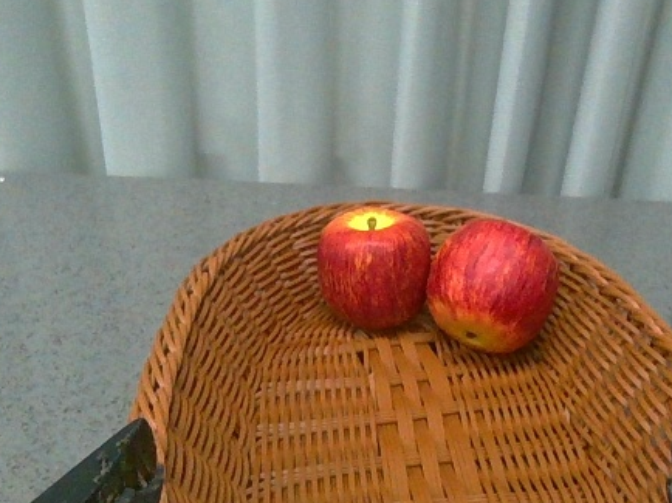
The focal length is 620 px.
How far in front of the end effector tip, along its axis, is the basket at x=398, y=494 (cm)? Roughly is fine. 12 cm
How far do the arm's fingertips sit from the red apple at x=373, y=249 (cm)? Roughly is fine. 24 cm
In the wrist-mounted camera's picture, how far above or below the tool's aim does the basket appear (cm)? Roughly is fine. 14 cm down
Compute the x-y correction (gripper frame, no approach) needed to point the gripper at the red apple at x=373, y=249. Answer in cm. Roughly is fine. 1 cm right, 8 cm down
